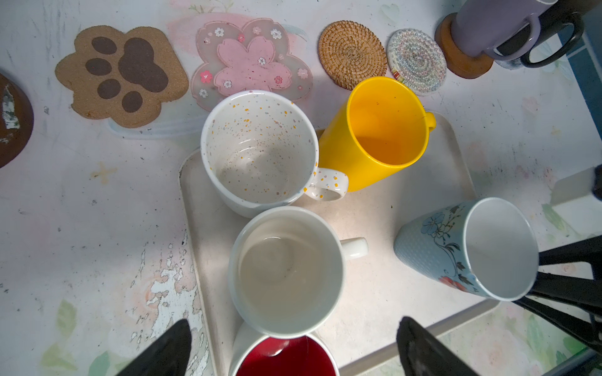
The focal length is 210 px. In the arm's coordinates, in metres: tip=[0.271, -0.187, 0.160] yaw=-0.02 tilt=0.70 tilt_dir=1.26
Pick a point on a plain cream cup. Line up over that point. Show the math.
Plain cream cup: pixel (287, 270)
Going straight down, the gripper lands at: (264, 274)
Error right in the image ≈ 0.025 m
Error up in the image ≈ 0.003 m
Image right, in the arm's axes = (cos(yaw), sin(yaw)) = (cos(-0.02), sin(-0.02)) = (1.000, -0.020)
Image up, in the arm's axes = (-sin(yaw), cos(yaw)) = (0.020, 1.000)
Move = error right · image right + error up · image up = 0.025 · (1.000, -0.020) + 0.003 · (0.020, 1.000) = (0.025, 0.003) m
Target = tip + move = (0.271, -0.187) + (0.025, 0.003) = (0.296, -0.184) m
Length of the move = √(0.025² + 0.003²) = 0.025 m
Already lined up (within 0.02 m)? 0.025 ≥ 0.02, so no
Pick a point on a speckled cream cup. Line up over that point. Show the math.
Speckled cream cup: pixel (260, 147)
Going straight down, the gripper lands at: (264, 274)
Error right in the image ≈ -0.010 m
Error up in the image ≈ 0.136 m
Image right, in the arm's axes = (cos(yaw), sin(yaw)) = (cos(-0.02), sin(-0.02)) = (1.000, -0.020)
Image up, in the arm's axes = (-sin(yaw), cos(yaw)) = (0.020, 1.000)
Move = error right · image right + error up · image up = -0.010 · (1.000, -0.020) + 0.136 · (0.020, 1.000) = (-0.007, 0.136) m
Target = tip + move = (0.271, -0.187) + (-0.007, 0.136) = (0.264, -0.051) m
Length of the move = √((-0.007)² + 0.136²) = 0.136 m
Already lined up (within 0.02 m)? 0.136 ≥ 0.02, so no
